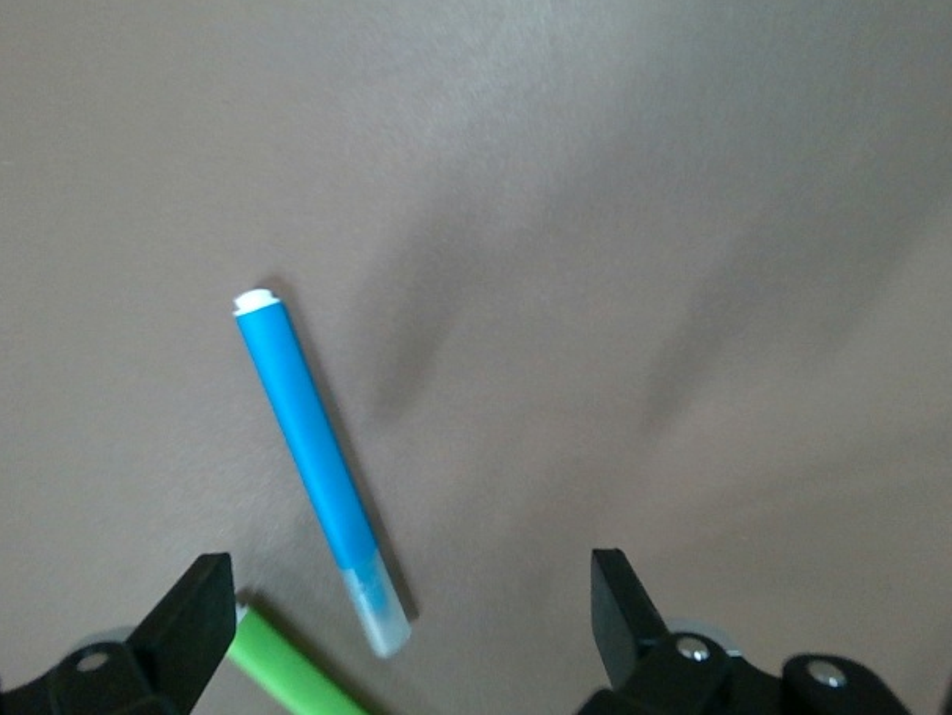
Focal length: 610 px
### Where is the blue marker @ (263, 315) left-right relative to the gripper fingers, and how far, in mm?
left: 49

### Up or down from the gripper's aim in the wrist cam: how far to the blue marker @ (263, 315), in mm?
up: 64

